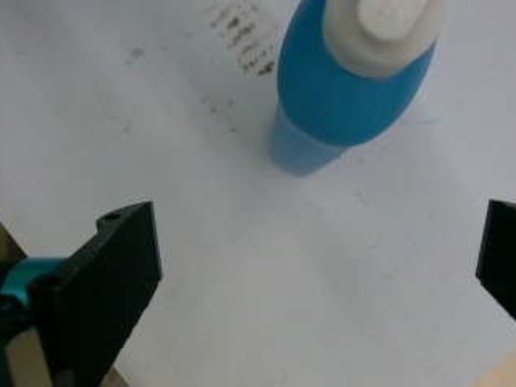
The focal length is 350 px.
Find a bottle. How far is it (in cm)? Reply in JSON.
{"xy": [357, 49], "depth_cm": 9.4}
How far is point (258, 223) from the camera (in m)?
0.282
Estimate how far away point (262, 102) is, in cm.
28.2
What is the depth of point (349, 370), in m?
0.286
